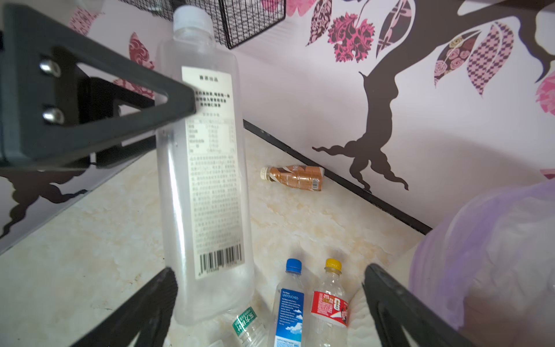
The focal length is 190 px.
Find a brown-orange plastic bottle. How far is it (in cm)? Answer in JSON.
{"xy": [297, 176], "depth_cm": 48.3}
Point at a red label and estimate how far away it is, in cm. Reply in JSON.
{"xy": [328, 306], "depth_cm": 32.1}
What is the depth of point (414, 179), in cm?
44.6
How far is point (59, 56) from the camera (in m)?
0.094
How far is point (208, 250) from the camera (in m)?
0.124
